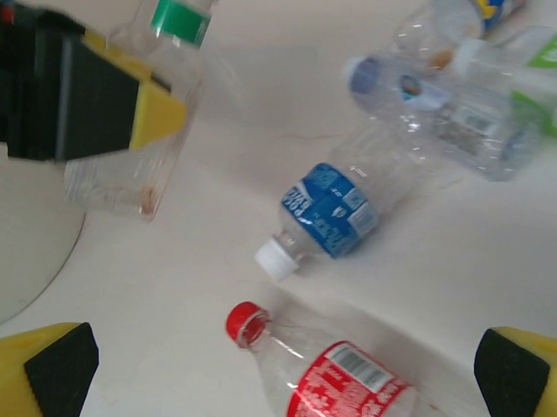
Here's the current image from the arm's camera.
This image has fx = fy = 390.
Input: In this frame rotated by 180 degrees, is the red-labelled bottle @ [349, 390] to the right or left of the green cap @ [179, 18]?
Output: left
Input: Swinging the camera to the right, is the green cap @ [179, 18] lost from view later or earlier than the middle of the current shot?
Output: earlier
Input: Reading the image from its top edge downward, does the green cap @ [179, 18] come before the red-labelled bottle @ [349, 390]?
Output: yes
